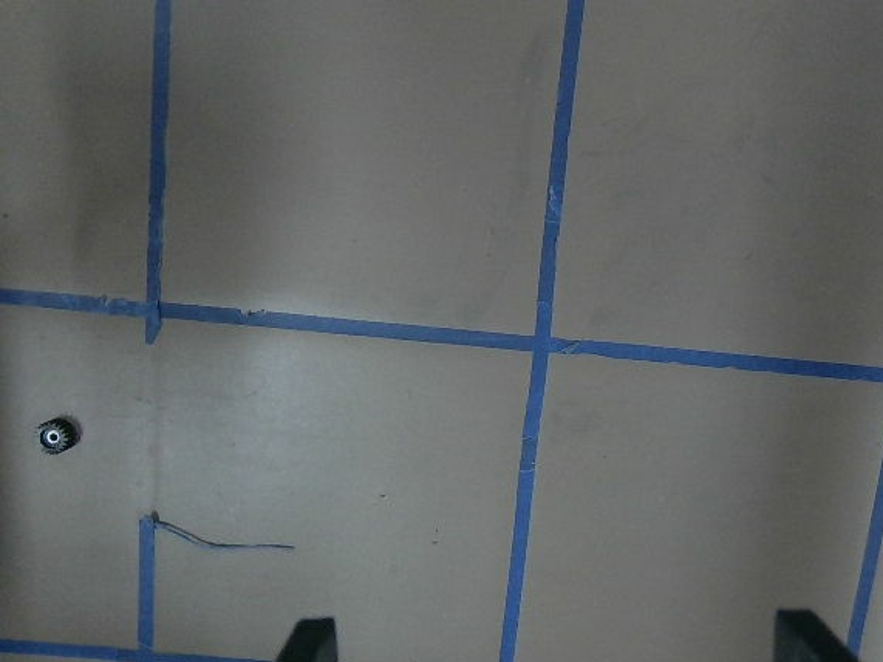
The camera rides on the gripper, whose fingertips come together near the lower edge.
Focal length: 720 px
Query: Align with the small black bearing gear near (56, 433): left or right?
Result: Pretty sure it's left.
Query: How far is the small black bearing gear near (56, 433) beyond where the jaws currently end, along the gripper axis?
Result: Roughly 0.292 meters ahead of the tips.
